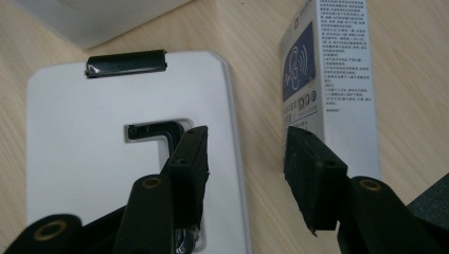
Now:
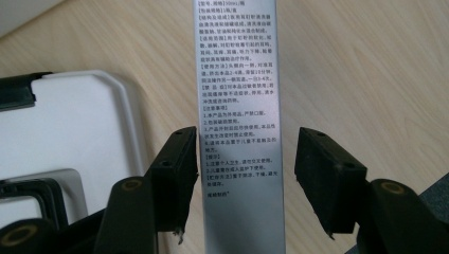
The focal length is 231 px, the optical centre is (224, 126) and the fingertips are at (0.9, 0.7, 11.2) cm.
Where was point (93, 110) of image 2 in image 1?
[209, 77]
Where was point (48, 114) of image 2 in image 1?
[174, 78]
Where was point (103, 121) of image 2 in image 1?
[215, 85]
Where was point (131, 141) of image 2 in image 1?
[231, 104]
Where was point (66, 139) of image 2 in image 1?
[186, 96]
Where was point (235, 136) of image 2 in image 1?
[343, 73]
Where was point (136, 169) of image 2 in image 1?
[233, 127]
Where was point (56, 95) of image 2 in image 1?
[182, 64]
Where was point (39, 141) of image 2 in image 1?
[166, 96]
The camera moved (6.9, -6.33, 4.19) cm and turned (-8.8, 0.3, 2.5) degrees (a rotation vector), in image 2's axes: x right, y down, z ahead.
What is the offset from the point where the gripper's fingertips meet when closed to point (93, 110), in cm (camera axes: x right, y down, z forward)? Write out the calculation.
Match in image 1: (209, 77)
Lens distortion: small
Without the rotation = (209, 77) rotated by (8.8, -0.3, -2.5) degrees = (204, 39)
Parallax in x = 204 - 93 = 111 px
Pixels from centre = 204 - 224 = -20 px
Depth = (focal length × move right - pixels from centre × move ahead) / parallax = (231 × 6.9 - (-20) × 4.19) / 111 = (1593.9 - (-83.8)) / 111 = 1677.7 / 111 = 15.1 cm
Right of the camera = (x - centre x) × depth / focal length = (93 - 224) × 15.1 / 231 = -8.6 cm
Down from the camera = (y - centre y) × depth / focal length = (110 - 126) × 15.1 / 231 = -1.0 cm
From the fingertips = (right, down, depth) - fingertips = (-8.6, -1.0, 15.1) - (0.9, 0.7, 11.2) = (-9.5, -1.7, 3.9) cm
Between the fingers? no
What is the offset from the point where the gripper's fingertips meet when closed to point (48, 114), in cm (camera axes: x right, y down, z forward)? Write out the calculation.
Match in image 1: (174, 78)
Lens distortion: small
Without the rotation = (174, 78) rotated by (8.8, -0.3, -2.5) degrees = (168, 42)
Parallax in x = 168 - 48 = 120 px
Pixels from centre = 168 - 224 = -56 px
Depth = (focal length × move right - pixels from centre × move ahead) / parallax = (231 × 6.9 - (-56) × 4.19) / 120 = (1593.9 - (-234.64)) / 120 = 1828.54 / 120 = 15.2 cm
Right of the camera = (x - centre x) × depth / focal length = (48 - 224) × 15.2 / 231 = -11.6 cm
Down from the camera = (y - centre y) × depth / focal length = (114 - 126) × 15.2 / 231 = -0.8 cm
From the fingertips = (right, down, depth) - fingertips = (-11.6, -0.8, 15.2) - (0.9, 0.7, 11.2) = (-12.5, -1.5, 4.0) cm
Between the fingers? no
